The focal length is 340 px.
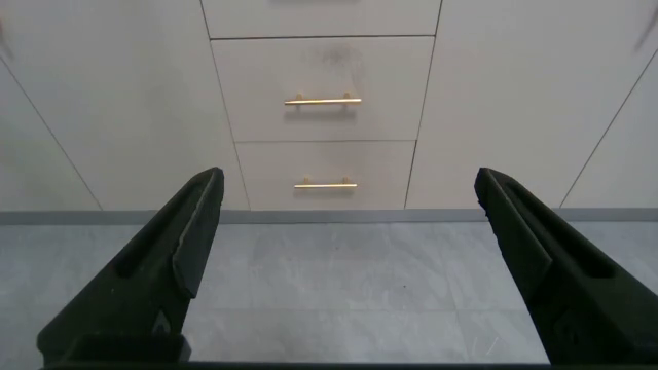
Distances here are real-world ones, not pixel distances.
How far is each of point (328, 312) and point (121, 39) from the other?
2.285 ft

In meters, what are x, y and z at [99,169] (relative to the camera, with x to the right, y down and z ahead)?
(-0.553, -0.038, 0.812)

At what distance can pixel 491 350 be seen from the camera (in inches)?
28.48

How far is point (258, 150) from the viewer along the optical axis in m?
0.753

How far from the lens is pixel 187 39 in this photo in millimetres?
588

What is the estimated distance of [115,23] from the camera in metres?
0.571

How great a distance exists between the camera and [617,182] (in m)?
0.857

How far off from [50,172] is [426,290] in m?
0.967

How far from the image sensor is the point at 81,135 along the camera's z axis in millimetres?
740

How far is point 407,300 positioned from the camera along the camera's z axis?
0.806 meters

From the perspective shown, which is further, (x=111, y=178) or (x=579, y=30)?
(x=111, y=178)

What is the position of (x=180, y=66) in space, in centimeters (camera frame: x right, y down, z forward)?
(-27.2, -22.0, 62.2)

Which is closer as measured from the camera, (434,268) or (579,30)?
(579,30)

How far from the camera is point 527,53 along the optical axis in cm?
60.7

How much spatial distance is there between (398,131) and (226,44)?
376mm

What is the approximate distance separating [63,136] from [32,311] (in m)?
0.447

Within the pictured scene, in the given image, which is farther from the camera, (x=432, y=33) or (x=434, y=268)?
(x=434, y=268)

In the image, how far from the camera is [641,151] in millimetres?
782

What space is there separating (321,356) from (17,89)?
2.705 ft

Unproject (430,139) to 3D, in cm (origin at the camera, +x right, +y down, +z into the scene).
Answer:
(22.5, -9.9, 73.3)

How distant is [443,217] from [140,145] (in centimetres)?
79.9
